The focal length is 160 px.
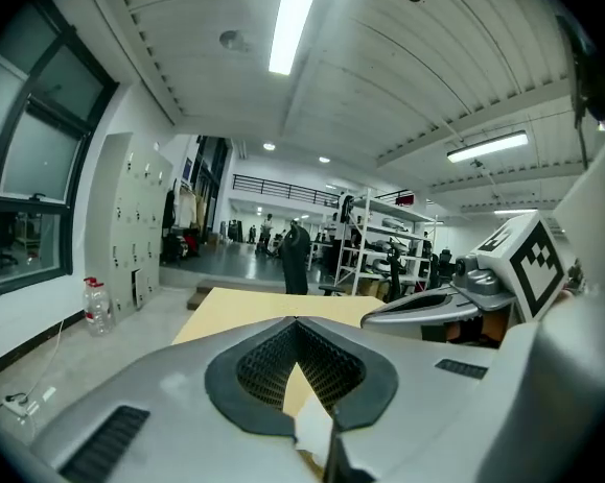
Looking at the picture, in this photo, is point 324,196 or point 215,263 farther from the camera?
point 324,196

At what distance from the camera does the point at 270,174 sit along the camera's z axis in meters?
4.568

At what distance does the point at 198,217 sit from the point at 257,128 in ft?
6.654

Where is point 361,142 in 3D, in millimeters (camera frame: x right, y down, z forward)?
(1012, -1686, 2371)

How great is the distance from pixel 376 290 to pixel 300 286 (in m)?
1.913

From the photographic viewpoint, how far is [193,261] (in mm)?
2682

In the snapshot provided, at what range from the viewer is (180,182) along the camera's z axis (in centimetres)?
217.5

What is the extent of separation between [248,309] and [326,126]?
8.601 ft

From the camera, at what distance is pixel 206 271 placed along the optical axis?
7.617 feet

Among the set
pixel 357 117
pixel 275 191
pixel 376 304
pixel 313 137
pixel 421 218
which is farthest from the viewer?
pixel 275 191

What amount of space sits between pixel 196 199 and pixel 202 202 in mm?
135

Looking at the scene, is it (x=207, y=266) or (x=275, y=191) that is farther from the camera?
(x=275, y=191)

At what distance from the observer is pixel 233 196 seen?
4406 millimetres

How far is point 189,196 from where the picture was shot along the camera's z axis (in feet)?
8.099

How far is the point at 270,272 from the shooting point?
3.009 metres

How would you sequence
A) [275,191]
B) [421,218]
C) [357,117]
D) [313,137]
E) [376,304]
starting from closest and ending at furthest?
[376,304], [357,117], [313,137], [421,218], [275,191]

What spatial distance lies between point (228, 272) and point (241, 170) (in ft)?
10.879

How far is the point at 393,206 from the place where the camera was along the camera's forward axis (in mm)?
2414

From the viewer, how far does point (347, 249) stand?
8.832 feet

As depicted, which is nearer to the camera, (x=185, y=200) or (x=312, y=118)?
(x=312, y=118)

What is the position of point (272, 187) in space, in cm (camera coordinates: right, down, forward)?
(-91.8, -167.4, 464.7)

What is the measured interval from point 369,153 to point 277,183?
2.846 metres

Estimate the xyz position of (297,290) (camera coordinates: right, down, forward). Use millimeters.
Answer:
(-35, 346, 1083)
